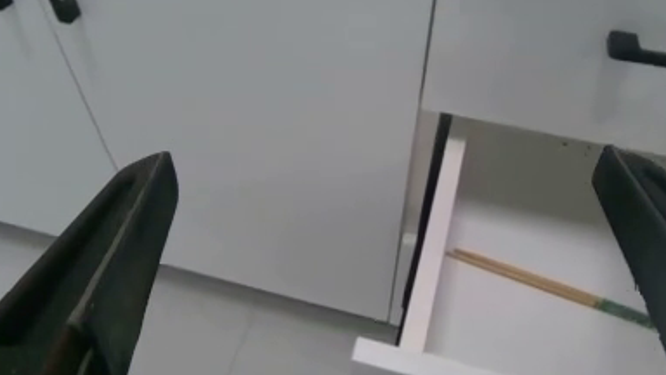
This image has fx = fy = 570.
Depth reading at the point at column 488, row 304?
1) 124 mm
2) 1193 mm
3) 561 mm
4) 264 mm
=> 3
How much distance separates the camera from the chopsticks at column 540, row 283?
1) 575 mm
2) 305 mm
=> 1
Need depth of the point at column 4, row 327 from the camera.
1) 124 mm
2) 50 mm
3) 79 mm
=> 3
